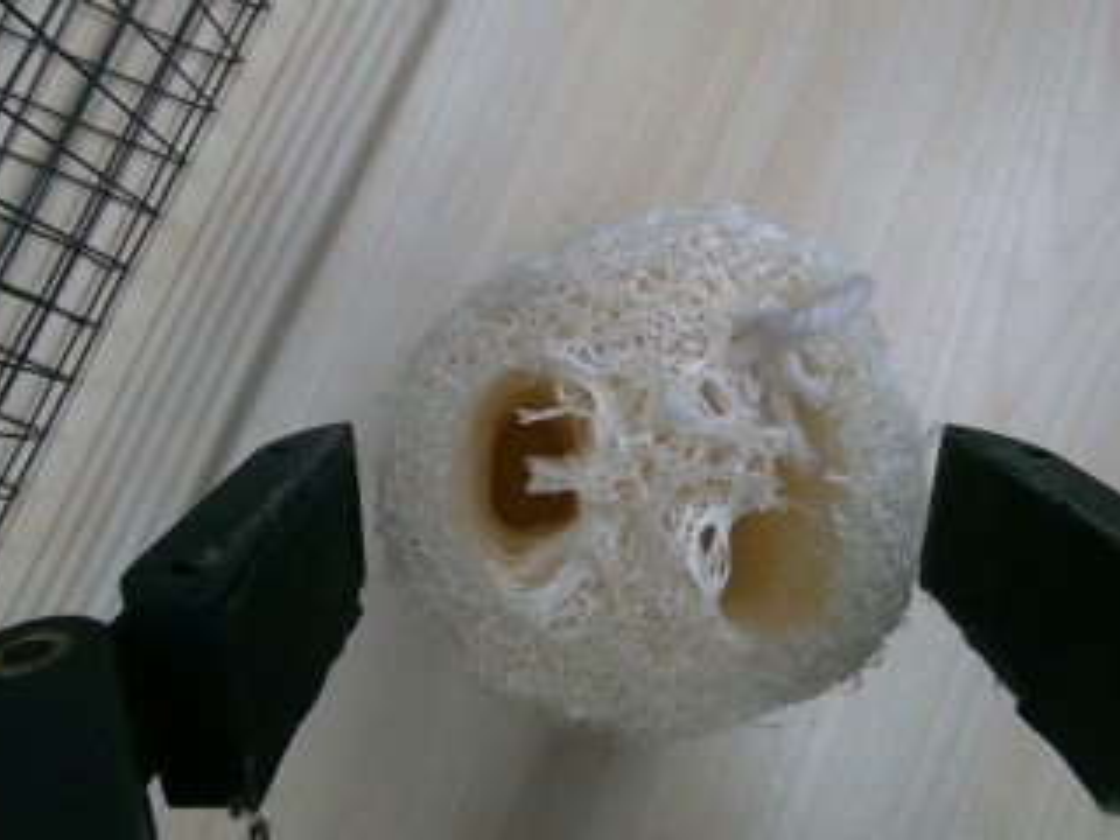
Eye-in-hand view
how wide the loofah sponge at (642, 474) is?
6.0cm.

